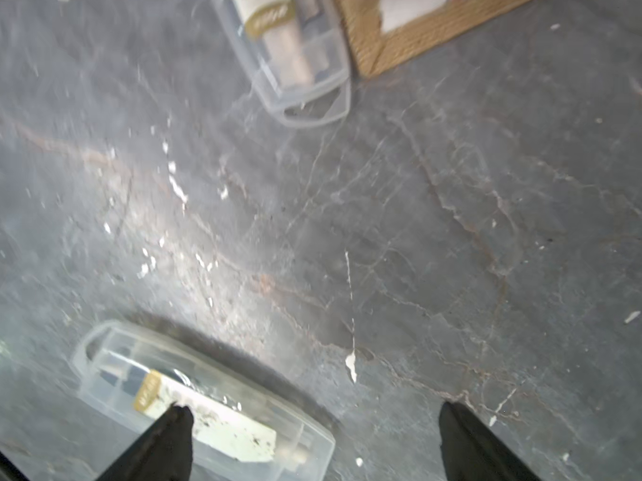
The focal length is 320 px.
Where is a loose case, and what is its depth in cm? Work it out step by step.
Location: (205, 414)
Endpoints: (77, 346), (324, 472)
Apparent size = sqrt((324 - 77)^2 + (472 - 346)^2) = 277 px
True size ≈ 14.7 cm
Distance = focal length * true size / apparent size = 320 * 14.7 / 277 = 17.0 cm
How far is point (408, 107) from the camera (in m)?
0.154
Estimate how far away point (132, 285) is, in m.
0.168
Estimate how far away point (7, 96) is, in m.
0.154
